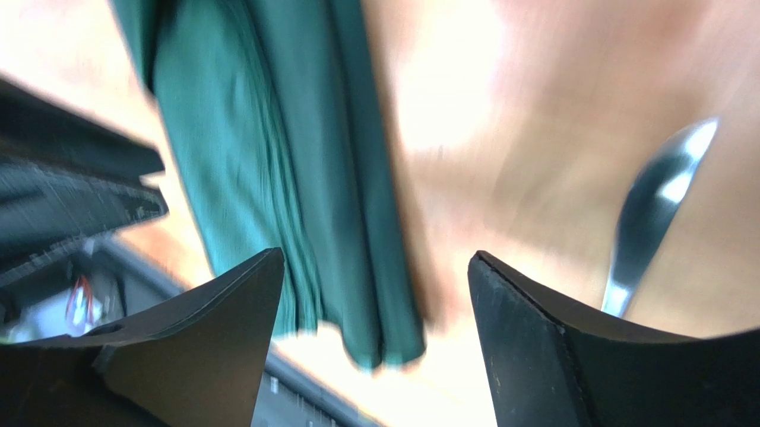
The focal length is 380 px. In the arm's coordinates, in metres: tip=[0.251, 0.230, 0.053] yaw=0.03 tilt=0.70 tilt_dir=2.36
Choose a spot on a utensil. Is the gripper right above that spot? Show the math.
Utensil: at (666, 175)
Spot straight below the gripper: (417, 219)
Gap right in the picture: about 0.090 m
Gap up in the picture: about 0.035 m
Picture right, in the arm's axes = (cos(yaw), sin(yaw)) = (cos(0.03), sin(0.03)) = (1.000, 0.030)
Picture up, in the arm's axes = (-sin(yaw), cos(yaw)) = (-0.030, 1.000)
Move = gap right * picture right + gap up * picture up = 0.090 * (1.000, 0.030) + 0.035 * (-0.030, 1.000) = (0.089, 0.038) m
Target = tip + move = (0.251, 0.230) + (0.089, 0.038) = (0.340, 0.268) m
Distance to move = sqrt(0.089^2 + 0.038^2) = 0.097 m
Lined up (within 0.02 m)? 0.097 >= 0.02, so no
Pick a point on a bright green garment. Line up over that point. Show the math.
Bright green garment: at (254, 67)
Spot straight below the gripper: (417, 219)
Gap right in the picture: about -0.081 m
Gap up in the picture: about 0.068 m
Picture right, in the arm's axes = (cos(yaw), sin(yaw)) = (cos(0.03), sin(0.03)) = (1.000, 0.030)
Picture up, in the arm's axes = (-sin(yaw), cos(yaw)) = (-0.030, 1.000)
Move = gap right * picture right + gap up * picture up = -0.081 * (1.000, 0.030) + 0.068 * (-0.030, 1.000) = (-0.083, 0.066) m
Target = tip + move = (0.251, 0.230) + (-0.083, 0.066) = (0.168, 0.296) m
Distance to move = sqrt((-0.083)^2 + 0.066^2) = 0.106 m
Lined up before moving (within 0.02 m)? 0.106 >= 0.02, so no
